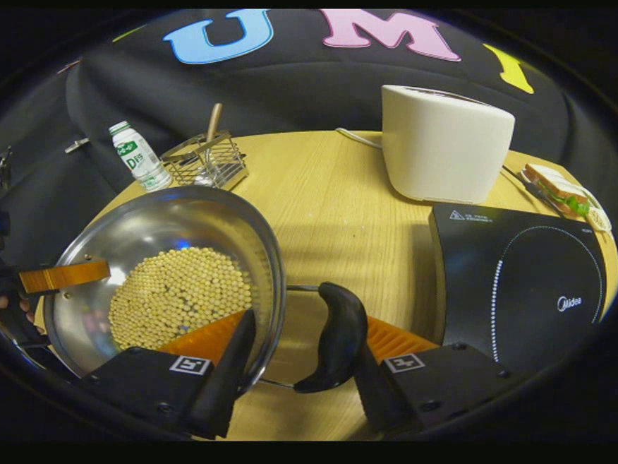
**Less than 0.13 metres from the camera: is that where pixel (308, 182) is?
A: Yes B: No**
B

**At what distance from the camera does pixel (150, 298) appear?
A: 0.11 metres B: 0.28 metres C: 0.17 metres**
C

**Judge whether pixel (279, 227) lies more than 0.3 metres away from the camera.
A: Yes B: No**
B

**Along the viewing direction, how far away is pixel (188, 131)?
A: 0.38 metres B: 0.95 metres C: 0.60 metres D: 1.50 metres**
C

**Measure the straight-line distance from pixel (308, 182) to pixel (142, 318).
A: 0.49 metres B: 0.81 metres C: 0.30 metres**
C

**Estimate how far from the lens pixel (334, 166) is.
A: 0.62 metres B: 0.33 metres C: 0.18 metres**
B

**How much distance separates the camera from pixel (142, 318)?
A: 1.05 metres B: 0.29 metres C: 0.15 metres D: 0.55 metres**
C

